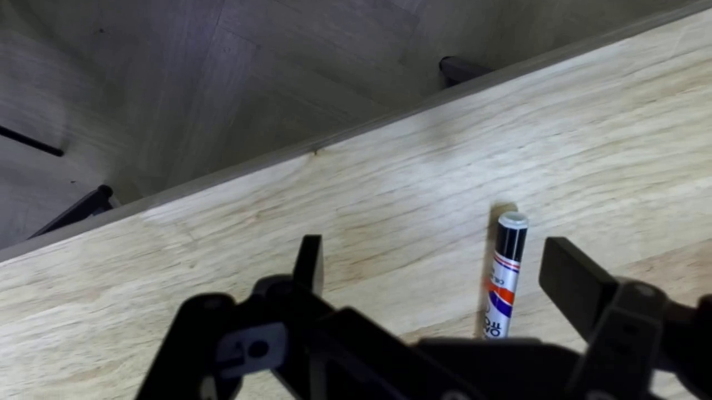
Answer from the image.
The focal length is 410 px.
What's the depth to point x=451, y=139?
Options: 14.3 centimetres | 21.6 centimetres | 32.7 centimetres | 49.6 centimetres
21.6 centimetres
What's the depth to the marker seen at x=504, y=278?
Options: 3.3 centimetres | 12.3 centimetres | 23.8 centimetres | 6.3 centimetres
23.8 centimetres
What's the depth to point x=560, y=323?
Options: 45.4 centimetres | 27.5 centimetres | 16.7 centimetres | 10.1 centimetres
27.5 centimetres
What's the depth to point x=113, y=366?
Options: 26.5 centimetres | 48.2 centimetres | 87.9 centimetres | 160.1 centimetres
26.5 centimetres
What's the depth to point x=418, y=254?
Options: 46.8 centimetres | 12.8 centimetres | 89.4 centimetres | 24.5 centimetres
24.5 centimetres
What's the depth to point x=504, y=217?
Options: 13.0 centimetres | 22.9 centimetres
22.9 centimetres
